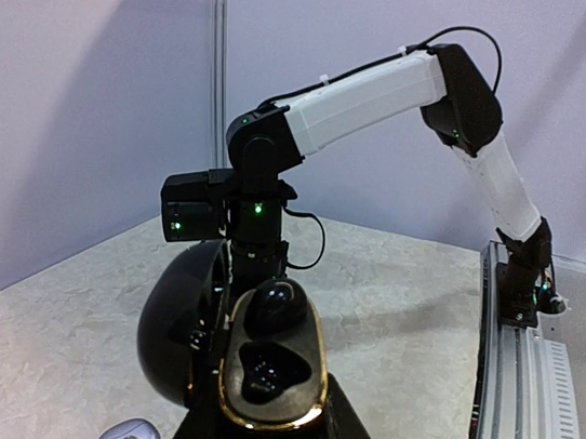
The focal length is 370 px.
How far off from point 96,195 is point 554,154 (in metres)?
0.949

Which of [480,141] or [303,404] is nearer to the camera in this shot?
[303,404]

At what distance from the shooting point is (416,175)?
78.2 cm

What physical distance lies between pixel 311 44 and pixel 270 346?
2.758 ft

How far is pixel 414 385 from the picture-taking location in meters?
0.395

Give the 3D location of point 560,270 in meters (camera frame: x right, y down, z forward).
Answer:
(0.565, 0.115, 0.635)

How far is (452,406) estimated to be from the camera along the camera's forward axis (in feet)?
1.186

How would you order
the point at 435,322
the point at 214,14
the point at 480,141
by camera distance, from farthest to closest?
the point at 214,14, the point at 435,322, the point at 480,141

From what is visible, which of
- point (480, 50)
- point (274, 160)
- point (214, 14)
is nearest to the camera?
point (274, 160)

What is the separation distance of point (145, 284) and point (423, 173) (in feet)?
1.983

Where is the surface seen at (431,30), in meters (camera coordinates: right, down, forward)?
(0.297, -0.389, 0.665)

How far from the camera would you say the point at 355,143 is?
0.825 metres

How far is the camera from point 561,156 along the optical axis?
24.56 inches

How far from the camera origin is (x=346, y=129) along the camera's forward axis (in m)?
0.352

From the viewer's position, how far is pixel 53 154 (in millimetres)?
560

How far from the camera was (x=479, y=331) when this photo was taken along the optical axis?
1.595ft

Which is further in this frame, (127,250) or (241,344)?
(127,250)

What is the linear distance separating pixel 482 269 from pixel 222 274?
684 millimetres

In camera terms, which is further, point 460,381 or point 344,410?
point 460,381

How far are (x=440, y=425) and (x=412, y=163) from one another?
1.863ft

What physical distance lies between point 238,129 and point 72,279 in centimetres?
44.1

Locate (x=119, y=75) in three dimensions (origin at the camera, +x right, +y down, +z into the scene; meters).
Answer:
(-0.351, -0.292, 0.651)

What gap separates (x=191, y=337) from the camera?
2.98 inches
